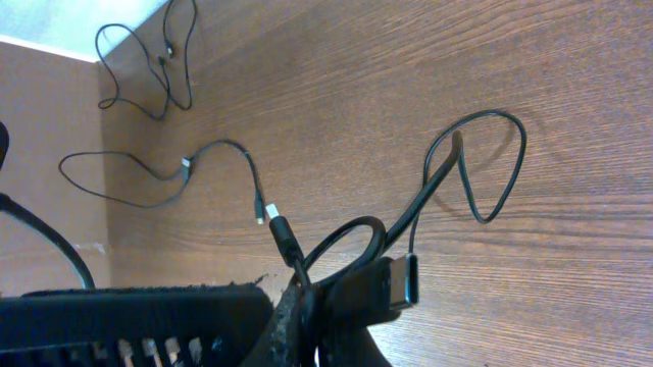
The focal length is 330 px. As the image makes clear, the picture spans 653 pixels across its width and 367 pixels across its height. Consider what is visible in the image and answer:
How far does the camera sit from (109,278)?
72.1 centimetres

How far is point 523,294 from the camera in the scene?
24.9 cm

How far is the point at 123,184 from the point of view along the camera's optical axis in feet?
2.207

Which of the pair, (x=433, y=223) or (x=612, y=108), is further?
(x=433, y=223)

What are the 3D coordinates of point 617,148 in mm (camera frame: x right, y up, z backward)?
(193, 23, -215)

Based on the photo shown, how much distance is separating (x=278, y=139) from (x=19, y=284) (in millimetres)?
600

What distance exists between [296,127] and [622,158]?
0.289 m

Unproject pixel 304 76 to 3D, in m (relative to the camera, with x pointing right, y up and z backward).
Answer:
(-0.022, 0.121, -0.377)

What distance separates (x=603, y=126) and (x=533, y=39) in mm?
80

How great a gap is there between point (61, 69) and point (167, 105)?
1.073 feet

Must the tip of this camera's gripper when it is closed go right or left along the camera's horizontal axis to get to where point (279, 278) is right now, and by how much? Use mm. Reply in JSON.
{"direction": "left", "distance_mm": 55}

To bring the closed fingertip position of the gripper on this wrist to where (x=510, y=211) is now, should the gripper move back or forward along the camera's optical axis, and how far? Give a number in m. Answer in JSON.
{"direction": "forward", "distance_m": 0.159}

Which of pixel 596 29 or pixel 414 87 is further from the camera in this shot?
pixel 414 87

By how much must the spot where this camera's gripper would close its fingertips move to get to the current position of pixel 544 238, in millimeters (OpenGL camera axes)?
(162, -5, -146)

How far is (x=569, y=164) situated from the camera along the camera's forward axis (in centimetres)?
23.1

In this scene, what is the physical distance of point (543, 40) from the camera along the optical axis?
239 mm

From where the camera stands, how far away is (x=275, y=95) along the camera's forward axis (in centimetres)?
40.5

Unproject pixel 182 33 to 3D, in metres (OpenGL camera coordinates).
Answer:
(-0.229, 0.243, -0.533)

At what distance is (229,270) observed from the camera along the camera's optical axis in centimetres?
46.6

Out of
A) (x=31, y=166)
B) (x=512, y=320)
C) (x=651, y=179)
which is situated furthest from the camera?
(x=31, y=166)

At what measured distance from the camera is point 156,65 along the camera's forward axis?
0.583 meters

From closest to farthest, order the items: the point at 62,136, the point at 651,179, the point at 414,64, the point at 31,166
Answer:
1. the point at 651,179
2. the point at 414,64
3. the point at 31,166
4. the point at 62,136

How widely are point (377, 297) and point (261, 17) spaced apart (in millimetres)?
431

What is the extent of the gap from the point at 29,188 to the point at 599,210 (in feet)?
2.813

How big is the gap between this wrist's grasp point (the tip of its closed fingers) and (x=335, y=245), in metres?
0.262

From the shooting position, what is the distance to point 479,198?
0.876 feet

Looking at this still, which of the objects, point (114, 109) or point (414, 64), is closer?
point (414, 64)
